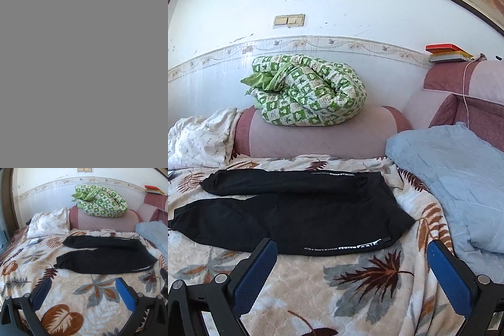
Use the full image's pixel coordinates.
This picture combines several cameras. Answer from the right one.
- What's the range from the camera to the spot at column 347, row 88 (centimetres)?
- ~58.3 centimetres.
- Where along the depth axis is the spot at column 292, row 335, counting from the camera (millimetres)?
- ~141 millimetres.
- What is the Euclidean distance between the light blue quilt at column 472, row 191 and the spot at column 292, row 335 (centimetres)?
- ~40.4 centimetres.
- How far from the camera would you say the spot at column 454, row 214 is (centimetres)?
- ~30.0 centimetres.
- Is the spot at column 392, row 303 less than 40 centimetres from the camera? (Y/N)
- Y.
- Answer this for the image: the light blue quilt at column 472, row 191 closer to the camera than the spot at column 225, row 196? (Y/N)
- Y.
